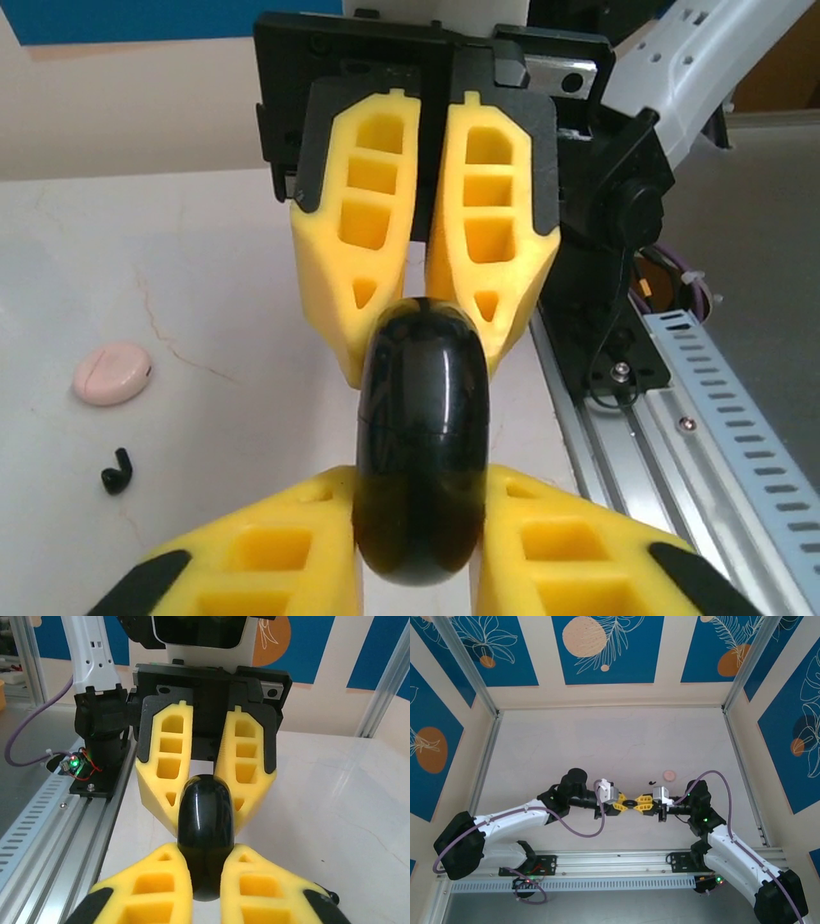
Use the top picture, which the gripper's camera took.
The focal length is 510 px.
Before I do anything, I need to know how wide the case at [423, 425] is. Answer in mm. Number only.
19
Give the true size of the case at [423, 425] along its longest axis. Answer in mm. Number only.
43
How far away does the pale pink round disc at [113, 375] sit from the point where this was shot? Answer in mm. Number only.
338
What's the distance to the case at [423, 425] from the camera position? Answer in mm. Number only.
69
